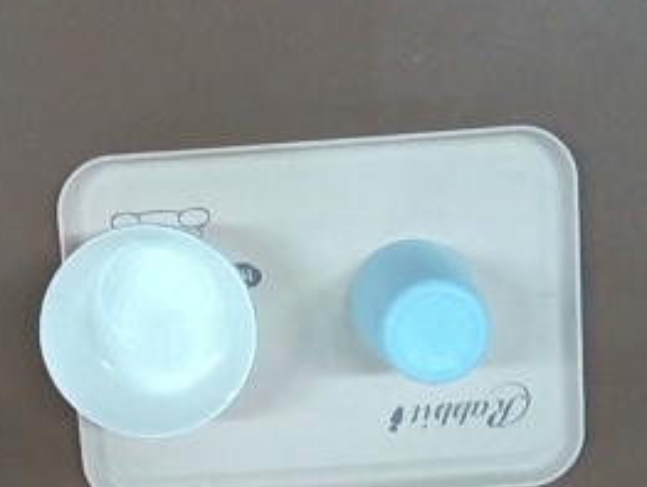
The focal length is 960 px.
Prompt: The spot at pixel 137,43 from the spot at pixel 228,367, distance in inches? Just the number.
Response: 7.7

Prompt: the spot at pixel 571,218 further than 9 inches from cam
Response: Yep.

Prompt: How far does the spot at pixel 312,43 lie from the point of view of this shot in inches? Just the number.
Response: 22.1

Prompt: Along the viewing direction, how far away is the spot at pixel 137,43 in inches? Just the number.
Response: 21.7

